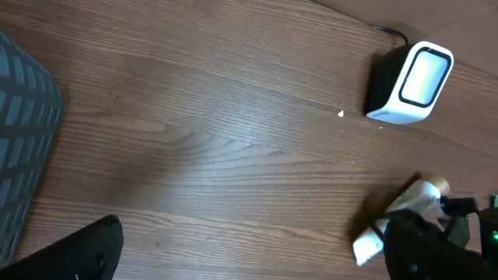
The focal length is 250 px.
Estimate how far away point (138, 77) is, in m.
0.347
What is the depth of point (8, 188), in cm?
21.7
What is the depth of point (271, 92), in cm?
40.2
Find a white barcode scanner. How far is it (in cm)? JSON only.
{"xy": [415, 66], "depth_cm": 37.9}
